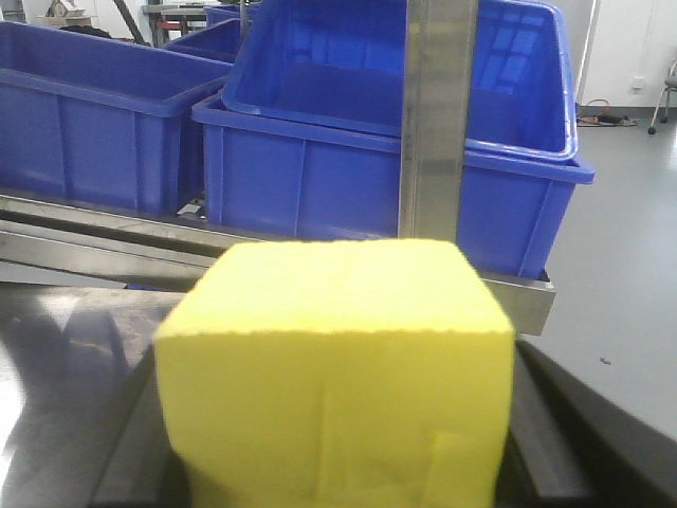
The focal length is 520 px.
From the lens, point x=581, y=319 is about 188.2 centimeters away.
Point x=188, y=165 lies at roughly 69.0 centimeters from the camera.
Between point x=619, y=362 and point x=285, y=347, the one that lies farther from the camera is point x=619, y=362.
Point x=619, y=362 lies at a distance from point x=476, y=79 of about 122.2 centimeters.
Judging by eye, point x=476, y=79 is 88.5 centimeters from the camera.
The camera sees point x=184, y=355 at a depth of 7.8 centimeters.
The picture puts point x=298, y=398 at a depth of 7.9 centimeters.
